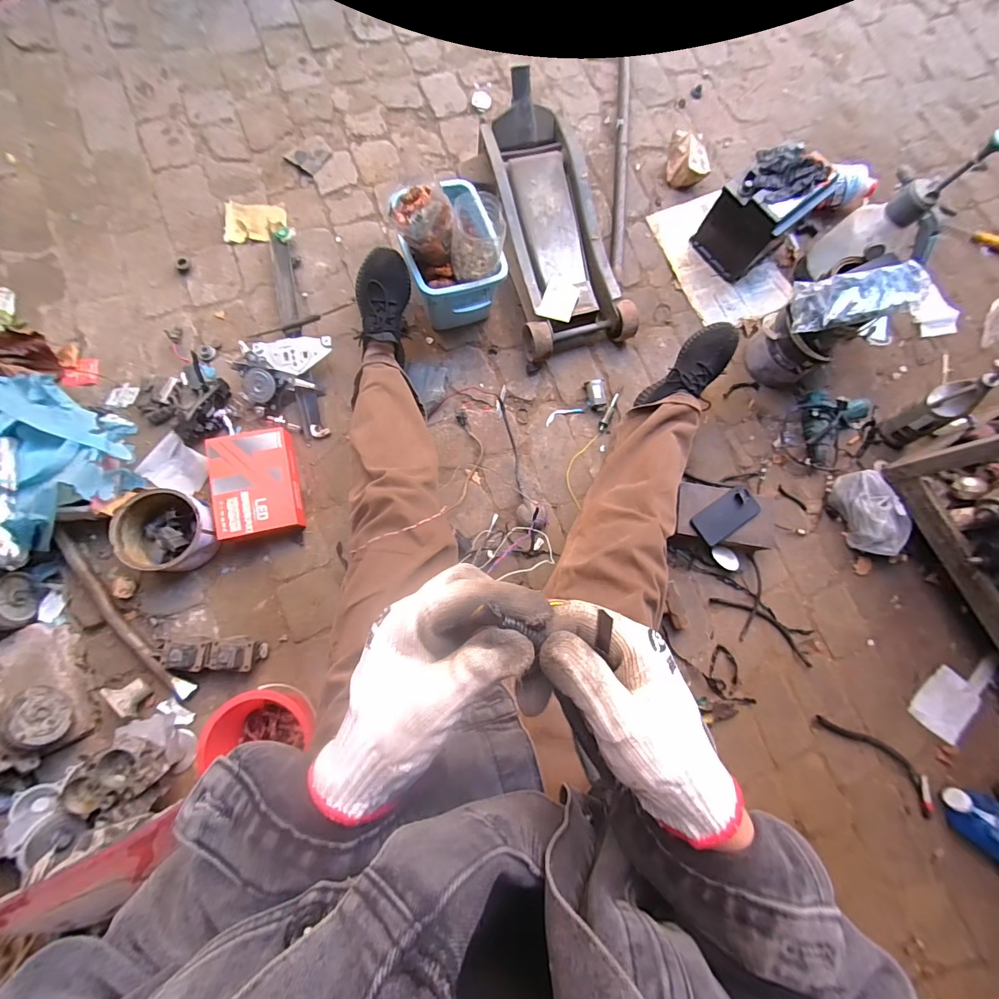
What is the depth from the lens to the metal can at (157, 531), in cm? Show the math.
Opposite edges: (108, 531), (214, 531)
True size across the line of sight ≈ 20.7 cm
Size in the image = 214 - 108 = 106 px
Focal length ≈ 430 px
Distance = focal length * true size / size in the image = 430 * 20.7 / 106 = 84.0 cm
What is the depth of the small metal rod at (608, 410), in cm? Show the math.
Opposite edges: (619, 391), (600, 432)
True size across the line of sight ≈ 10.5 cm
Size in the image = sqrt((619 - 600)^2 + (432 - 391)^2) = 45 px
Distance = focal length * true size / size in the image = 430 * 10.5 / 45 = 100.3 cm
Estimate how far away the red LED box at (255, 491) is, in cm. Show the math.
Opposite edges: (246, 431), (261, 536)
True size across the line of sight ≈ 22.0 cm
Size in the image = sqrt((261 - 246)^2 + (536 - 431)^2) = 106 px
Distance = focal length * true size / size in the image = 430 * 22.0 / 106 = 89.2 cm
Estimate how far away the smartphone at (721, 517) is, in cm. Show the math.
Opposite edges: (698, 537), (753, 496)
True size across the line of sight ≈ 14.7 cm
Size in the image = sqrt((753 - 698)^2 + (537 - 496)^2) = 69 px
Distance = focal length * true size / size in the image = 430 * 14.7 / 69 = 91.6 cm
